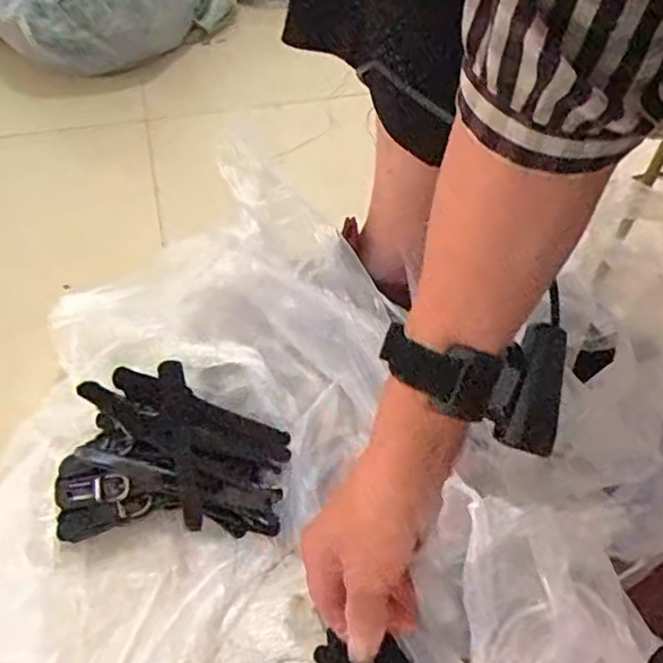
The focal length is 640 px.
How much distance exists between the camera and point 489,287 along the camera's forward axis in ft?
0.991

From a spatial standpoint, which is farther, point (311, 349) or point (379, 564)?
point (311, 349)

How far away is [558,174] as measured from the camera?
280 mm

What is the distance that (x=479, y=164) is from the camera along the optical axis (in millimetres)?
286

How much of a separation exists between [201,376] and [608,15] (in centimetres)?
34.5

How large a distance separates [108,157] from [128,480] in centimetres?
44.2

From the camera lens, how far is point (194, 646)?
39.7 centimetres

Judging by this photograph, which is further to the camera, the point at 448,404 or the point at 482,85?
the point at 448,404

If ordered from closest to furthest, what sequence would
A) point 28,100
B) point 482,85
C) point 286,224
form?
point 482,85
point 286,224
point 28,100

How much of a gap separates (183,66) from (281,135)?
184 mm

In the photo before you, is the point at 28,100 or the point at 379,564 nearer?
the point at 379,564

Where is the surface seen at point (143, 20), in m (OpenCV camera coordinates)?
(-0.222, -0.366, 0.731)

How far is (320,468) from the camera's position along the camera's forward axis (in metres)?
0.447

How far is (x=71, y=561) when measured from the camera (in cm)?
43.5

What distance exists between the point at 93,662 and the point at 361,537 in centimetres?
18.5

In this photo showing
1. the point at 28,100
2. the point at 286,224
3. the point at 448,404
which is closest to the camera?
the point at 448,404

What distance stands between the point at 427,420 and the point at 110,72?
2.136ft

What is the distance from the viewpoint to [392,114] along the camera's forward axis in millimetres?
406

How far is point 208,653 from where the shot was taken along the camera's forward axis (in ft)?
1.310

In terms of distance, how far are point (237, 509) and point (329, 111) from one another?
1.581 feet

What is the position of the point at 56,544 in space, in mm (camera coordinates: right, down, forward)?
(-181, 139, 440)

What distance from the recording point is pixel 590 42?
9.56 inches

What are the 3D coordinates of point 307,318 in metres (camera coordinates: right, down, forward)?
(-0.015, -0.009, 0.395)
